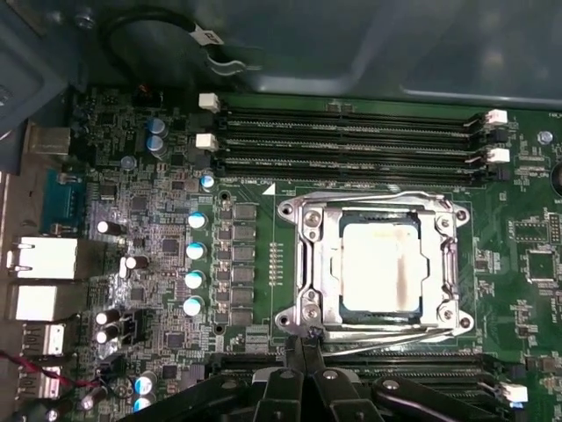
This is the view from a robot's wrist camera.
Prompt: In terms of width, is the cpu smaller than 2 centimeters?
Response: No

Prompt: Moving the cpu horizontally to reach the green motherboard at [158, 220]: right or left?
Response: left

